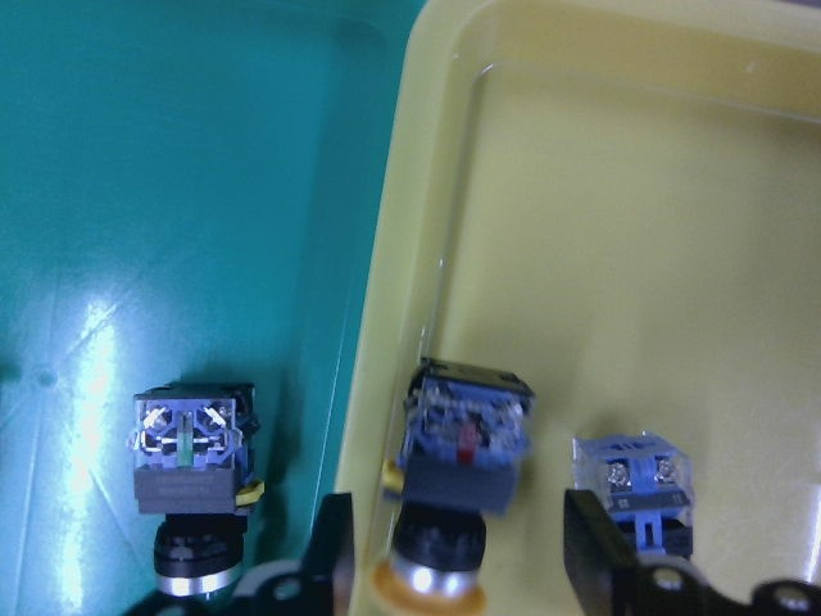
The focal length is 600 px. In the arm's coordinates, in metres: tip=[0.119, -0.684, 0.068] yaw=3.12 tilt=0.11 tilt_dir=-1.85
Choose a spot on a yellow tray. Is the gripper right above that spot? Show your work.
Yellow tray: pixel (599, 231)
Spot straight below the gripper: (450, 499)
Offset right in the image ≈ 0.060 m
Offset up in the image ≈ 0.084 m
Image right, in the arm's axes = (cos(yaw), sin(yaw)) = (cos(3.12), sin(3.12)) = (-1.000, 0.022)
Image up, in the arm's axes = (-sin(yaw), cos(yaw)) = (-0.022, -1.000)
Move = offset right * image right + offset up * image up = 0.060 * (-1.000, 0.022) + 0.084 * (-0.022, -1.000) = (-0.062, -0.083) m
New position = tip + move = (0.119, -0.684) + (-0.062, -0.083) = (0.057, -0.767) m
Distance to move = sqrt((-0.062)^2 + (-0.083)^2) = 0.104 m
Lined up (within 0.02 m)? 0.104 >= 0.02, so no
